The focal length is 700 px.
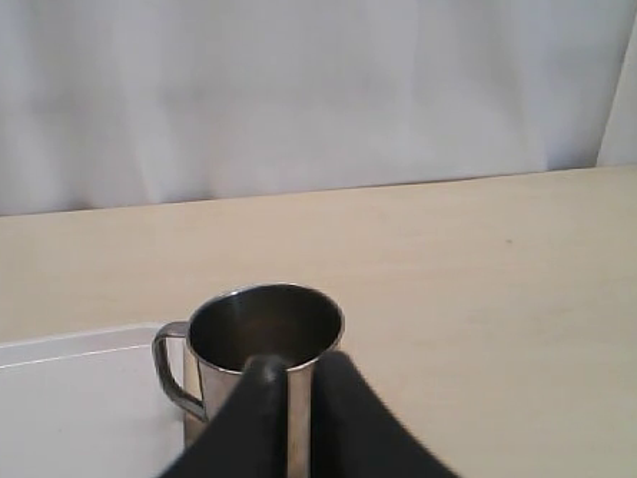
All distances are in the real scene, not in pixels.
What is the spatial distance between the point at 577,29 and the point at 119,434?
0.53m

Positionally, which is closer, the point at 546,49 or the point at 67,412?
the point at 67,412

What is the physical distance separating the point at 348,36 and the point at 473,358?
0.32m

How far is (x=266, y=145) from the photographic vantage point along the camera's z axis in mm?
691

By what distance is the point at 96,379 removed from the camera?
46.4cm

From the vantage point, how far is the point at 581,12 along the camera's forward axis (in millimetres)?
657

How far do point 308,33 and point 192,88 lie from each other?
0.12 m

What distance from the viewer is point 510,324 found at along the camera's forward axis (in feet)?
1.65

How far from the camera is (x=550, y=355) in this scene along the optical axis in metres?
0.47

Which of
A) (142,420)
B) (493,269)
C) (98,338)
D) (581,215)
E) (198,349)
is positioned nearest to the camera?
(198,349)

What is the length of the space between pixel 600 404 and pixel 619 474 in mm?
54

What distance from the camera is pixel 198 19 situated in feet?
2.04

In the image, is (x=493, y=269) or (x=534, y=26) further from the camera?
(x=534, y=26)

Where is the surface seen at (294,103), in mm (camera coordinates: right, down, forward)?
(-23, -129, 671)

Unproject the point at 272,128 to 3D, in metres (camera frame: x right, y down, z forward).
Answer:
(-0.044, -0.108, 0.682)

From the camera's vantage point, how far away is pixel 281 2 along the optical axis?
622mm

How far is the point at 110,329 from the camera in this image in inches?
19.62

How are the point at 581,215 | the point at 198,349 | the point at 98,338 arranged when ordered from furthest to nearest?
the point at 581,215 → the point at 98,338 → the point at 198,349

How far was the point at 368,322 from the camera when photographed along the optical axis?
1.670 feet

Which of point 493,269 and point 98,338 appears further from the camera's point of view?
point 493,269

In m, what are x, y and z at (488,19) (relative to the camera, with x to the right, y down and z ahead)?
(0.152, -0.198, 0.650)

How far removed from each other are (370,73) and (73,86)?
275mm

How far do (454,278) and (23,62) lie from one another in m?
0.42
